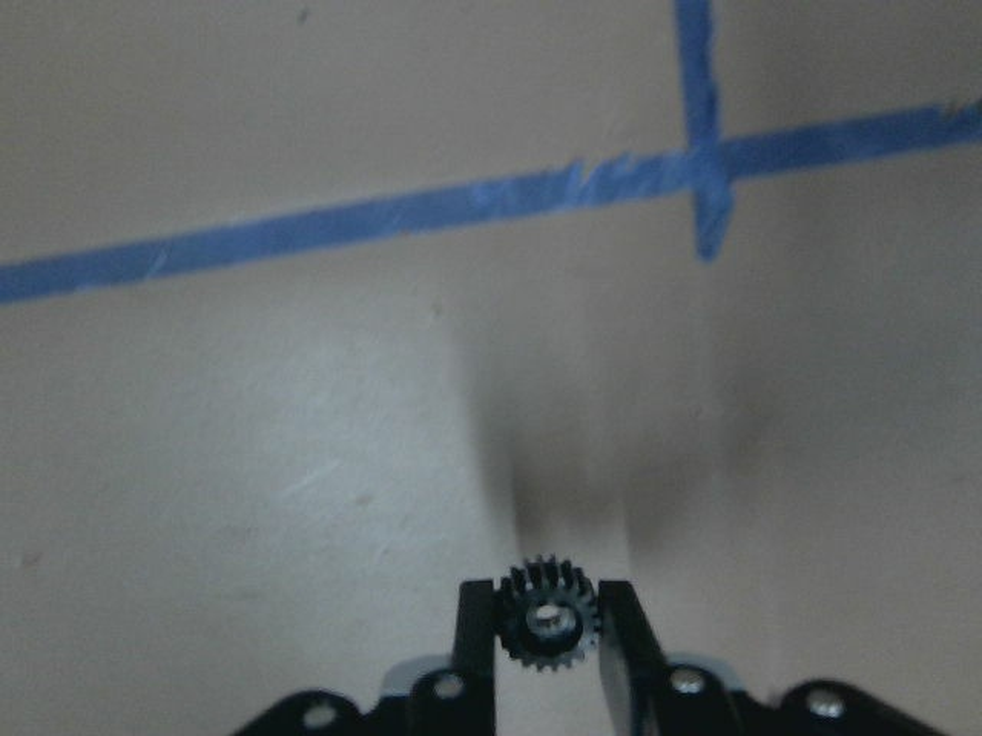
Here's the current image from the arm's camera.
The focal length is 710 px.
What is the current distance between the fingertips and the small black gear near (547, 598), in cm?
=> 1.5cm
